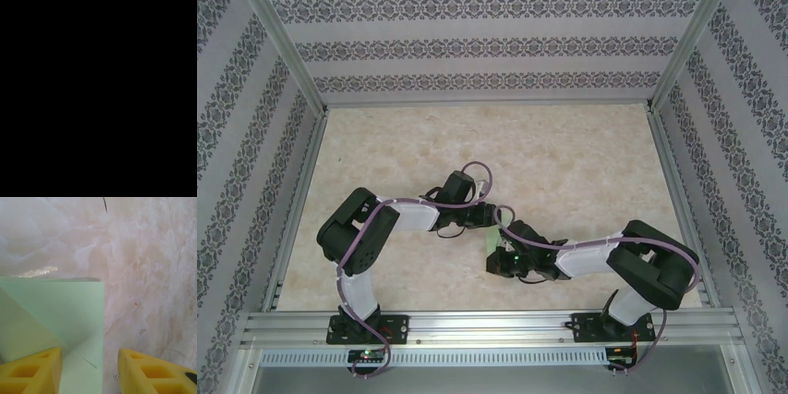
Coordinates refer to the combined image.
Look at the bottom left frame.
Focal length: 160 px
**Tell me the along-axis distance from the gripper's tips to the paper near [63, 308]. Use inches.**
0.5 in

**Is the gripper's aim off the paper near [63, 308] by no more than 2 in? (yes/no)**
yes

